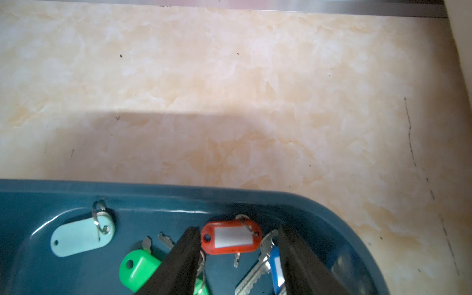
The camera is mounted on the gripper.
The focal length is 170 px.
> If a scanner bar swept this photo starting at its right side, which would it pass over later, the red tag at (x=230, y=237) or the pale teal tag at (x=81, y=236)? Return JSON.
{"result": "the pale teal tag"}
> If a robot used the red tag at (x=230, y=237)'s position as its estimate of where the pale teal tag at (x=81, y=236) is, which way would that estimate be off in the image, left or right? Return JSON.
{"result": "right"}
